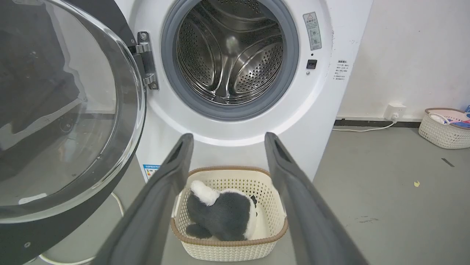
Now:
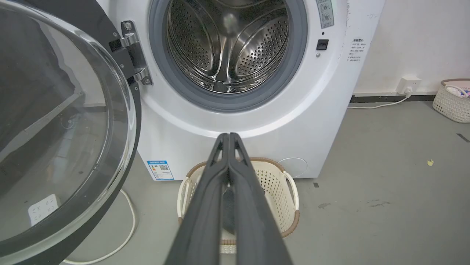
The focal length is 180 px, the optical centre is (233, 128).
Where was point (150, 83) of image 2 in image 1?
[157, 88]
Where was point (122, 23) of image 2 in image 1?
[138, 33]
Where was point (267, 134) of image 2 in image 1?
[261, 143]
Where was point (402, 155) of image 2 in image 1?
[389, 175]
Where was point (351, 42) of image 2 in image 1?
[337, 63]
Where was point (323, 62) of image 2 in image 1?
[312, 80]
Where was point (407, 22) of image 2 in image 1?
[391, 54]
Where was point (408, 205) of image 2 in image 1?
[395, 222]
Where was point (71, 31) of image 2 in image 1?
[101, 28]
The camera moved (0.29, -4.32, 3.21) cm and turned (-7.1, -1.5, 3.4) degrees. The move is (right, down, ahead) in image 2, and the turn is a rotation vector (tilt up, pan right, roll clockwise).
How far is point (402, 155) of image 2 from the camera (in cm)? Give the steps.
Same point in image 1: (389, 175)
Lens distortion: too large to triangulate
Estimated depth: about 73.7 cm
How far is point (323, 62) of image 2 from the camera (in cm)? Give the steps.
Same point in image 1: (312, 80)
Lens distortion: small
With the camera's turn undone = (312, 80) rotated by (7.1, 1.5, -3.4) degrees = (317, 49)
Shift in y = 49 - 62 = -13 px
Pixels from centre = 49 - 128 = -79 px
Depth = (focal length * move down - pixels from centre * move ahead) / shift = (180 * (-4.32) - (-79) * 3.21) / (-13) = (-777.6 - (-253.59)) / (-13) = -524.01 / (-13) = 40.3 cm
